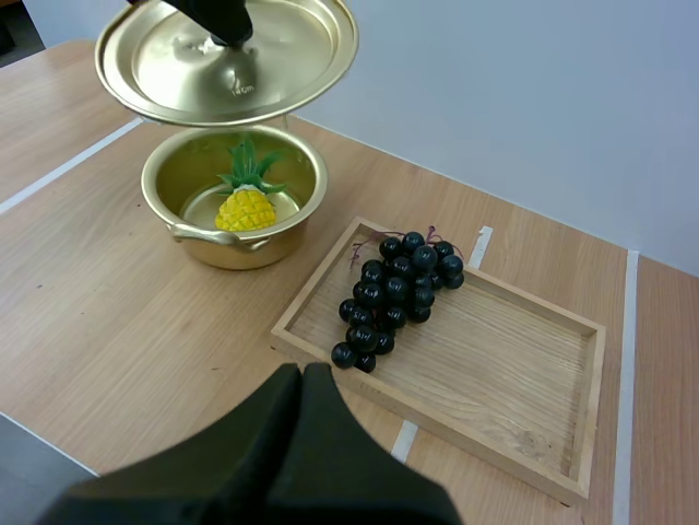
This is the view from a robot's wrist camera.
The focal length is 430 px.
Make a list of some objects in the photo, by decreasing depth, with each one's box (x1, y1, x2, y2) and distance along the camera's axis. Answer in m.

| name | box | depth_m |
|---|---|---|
| gold metal pot | [142, 125, 328, 270] | 0.423 |
| yellow toy pineapple | [215, 136, 286, 232] | 0.390 |
| wooden tray | [272, 219, 605, 504] | 0.361 |
| black grape bunch | [331, 226, 464, 373] | 0.342 |

